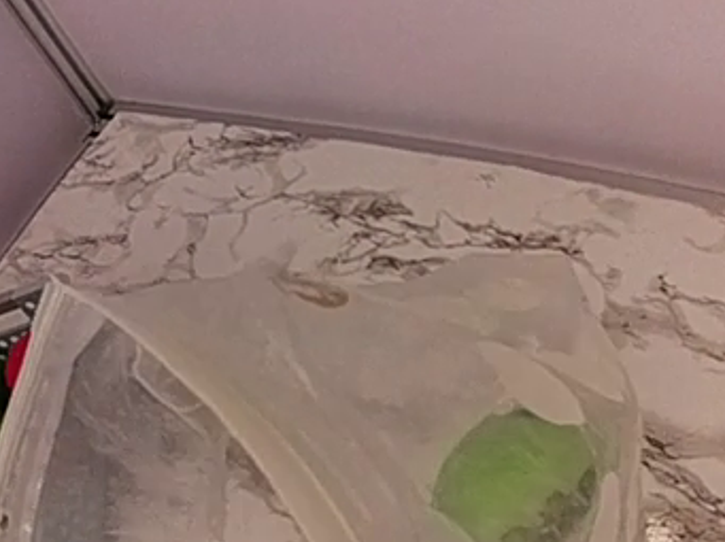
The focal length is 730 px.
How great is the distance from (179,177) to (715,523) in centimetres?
57.1

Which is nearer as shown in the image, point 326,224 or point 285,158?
point 326,224

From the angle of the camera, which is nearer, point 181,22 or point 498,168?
point 498,168

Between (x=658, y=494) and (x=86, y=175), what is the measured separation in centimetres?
66.2

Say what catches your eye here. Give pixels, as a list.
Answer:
- zipper (315, 506)

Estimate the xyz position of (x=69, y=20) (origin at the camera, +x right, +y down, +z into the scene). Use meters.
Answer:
(-0.347, -0.298, 0.788)

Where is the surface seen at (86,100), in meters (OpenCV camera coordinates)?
(-0.349, -0.216, 0.869)

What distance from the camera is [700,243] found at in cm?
48.8

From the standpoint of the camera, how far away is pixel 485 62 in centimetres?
54.9

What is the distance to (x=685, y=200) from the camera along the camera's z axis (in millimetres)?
513

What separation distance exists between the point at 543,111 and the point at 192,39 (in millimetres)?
365

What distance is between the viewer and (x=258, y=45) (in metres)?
0.67

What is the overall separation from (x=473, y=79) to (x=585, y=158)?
0.11 metres

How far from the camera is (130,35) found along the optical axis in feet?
2.48

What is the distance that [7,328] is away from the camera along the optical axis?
1.936 feet

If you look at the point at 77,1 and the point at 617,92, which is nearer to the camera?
the point at 617,92

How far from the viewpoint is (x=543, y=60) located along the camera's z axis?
517 mm

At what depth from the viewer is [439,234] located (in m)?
0.57
